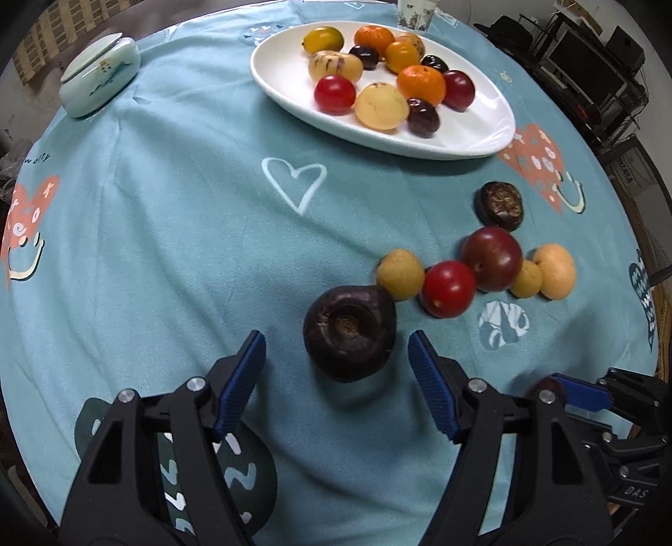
If you stood facing the lens, would the dark brown fruit at [498, 201] be on your right compared to the dark chestnut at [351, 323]? Return JSON. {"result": "no"}
With x set to the dark brown fruit at [498, 201]'s center column, would img[:, :x] contain the dark chestnut's center? Return JSON. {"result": "yes"}
